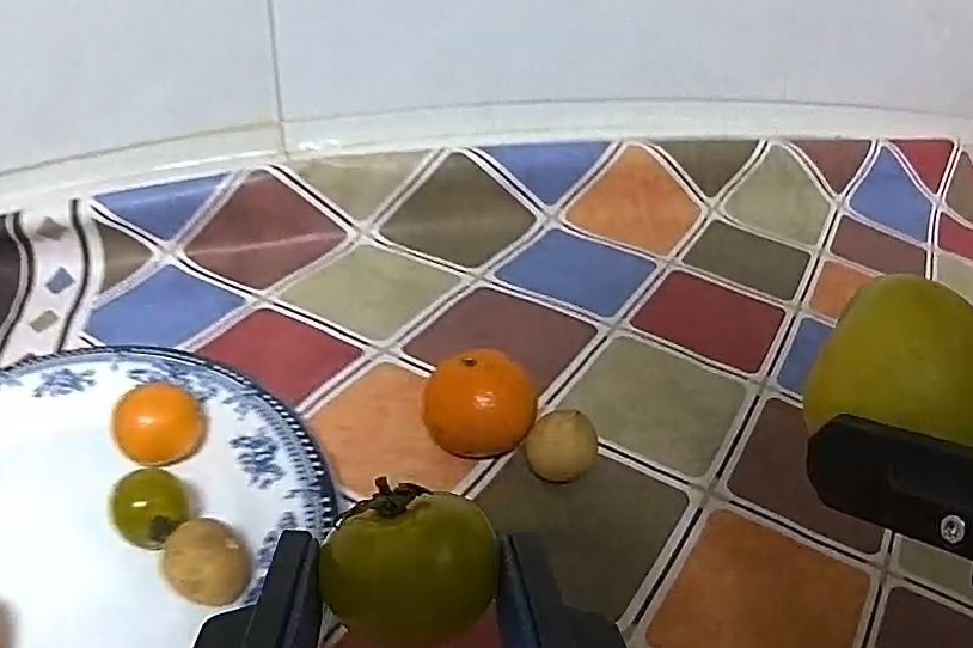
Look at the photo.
Prompt: If the dry calyx at (395, 500) slid steadily rightward across the picture while the small pale yellow round fruit at (561, 445) stayed put, would their side-to-side gap shrink at first?
Response: Yes

Prompt: Which side edge, right or left, would the blue-and-white patterned porcelain plate at (286, 439) leave the frame through if it took the shortest horizontal path out?
Response: Left

Prompt: Consider two claims. First: the dry calyx at (395, 500) is farther from the lens than the small pale yellow round fruit at (561, 445). Second: the small pale yellow round fruit at (561, 445) is farther from the lens than the dry calyx at (395, 500). Which one is wrong, the first claim or the second claim?
Response: The first claim

Prompt: If the dry calyx at (395, 500) is struck on the side facing away from the small pale yellow round fruit at (561, 445), which way does it get knocked from the camera's view, left or right?
Response: Right

